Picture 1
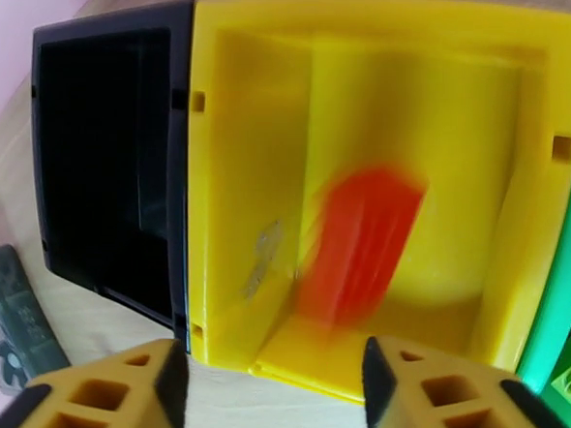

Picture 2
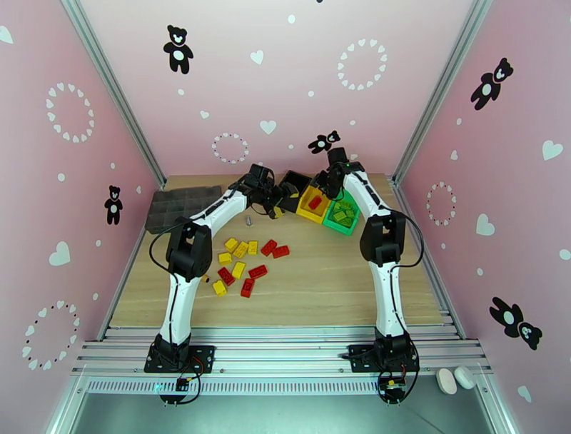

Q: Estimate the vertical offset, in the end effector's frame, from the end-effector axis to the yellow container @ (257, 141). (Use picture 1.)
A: 1.6 cm up.
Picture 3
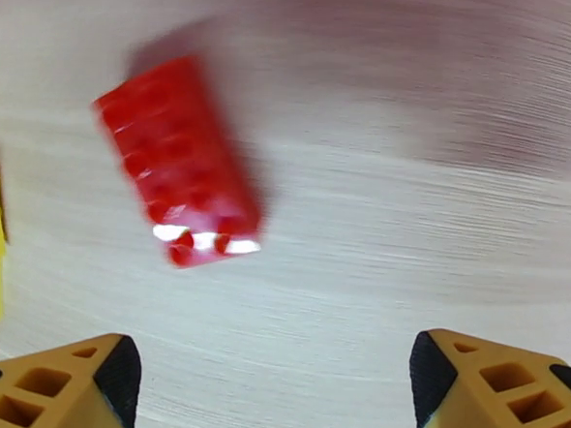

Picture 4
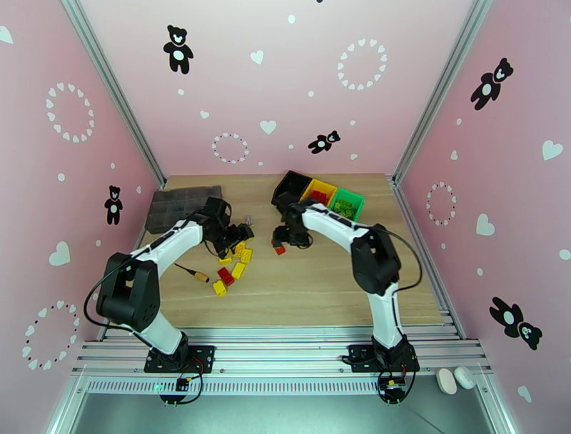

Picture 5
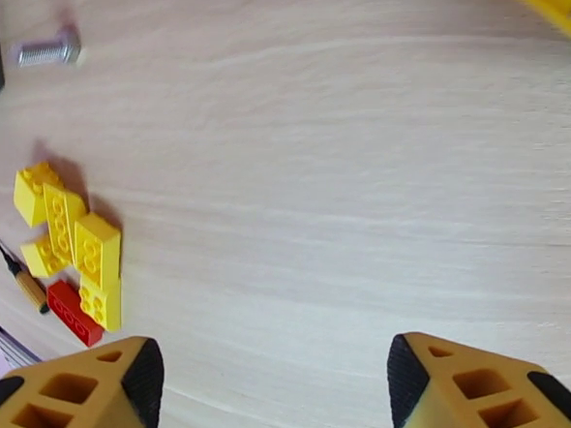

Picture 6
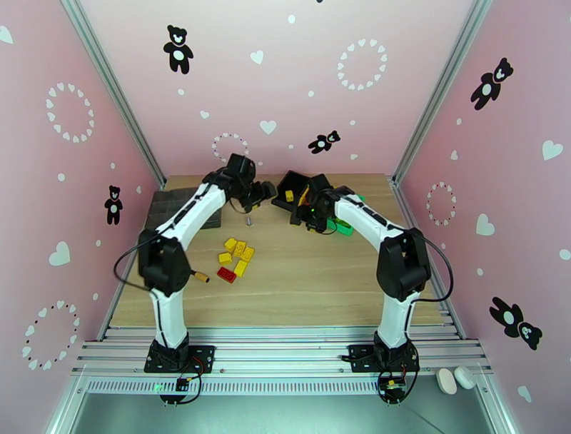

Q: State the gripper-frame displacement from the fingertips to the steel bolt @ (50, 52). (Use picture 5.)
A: 14.9 cm left / 3.6 cm up / 18.6 cm forward.
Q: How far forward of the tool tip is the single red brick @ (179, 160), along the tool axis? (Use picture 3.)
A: 4.8 cm.
